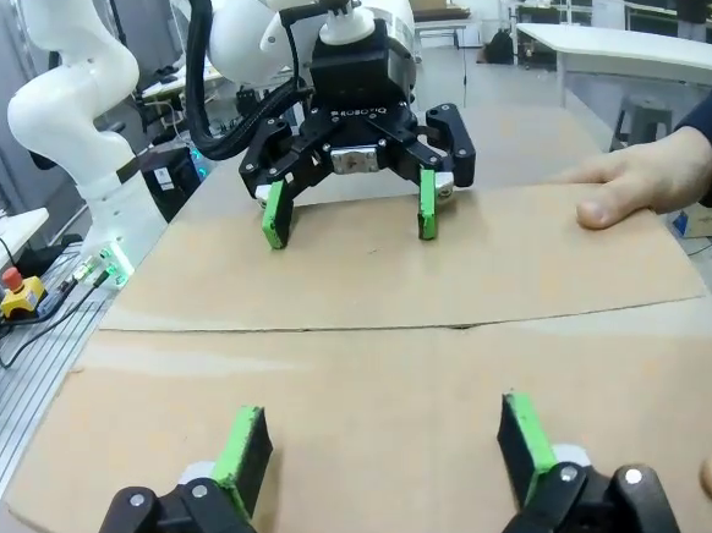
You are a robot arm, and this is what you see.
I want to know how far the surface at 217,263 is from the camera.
0.269 metres
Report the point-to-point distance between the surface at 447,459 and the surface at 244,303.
0.136 metres
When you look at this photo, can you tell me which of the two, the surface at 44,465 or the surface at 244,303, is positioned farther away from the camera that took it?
The surface at 244,303
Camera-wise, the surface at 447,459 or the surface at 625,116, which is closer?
The surface at 447,459
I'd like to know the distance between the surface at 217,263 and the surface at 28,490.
0.174 metres
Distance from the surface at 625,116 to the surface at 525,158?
1.961 metres
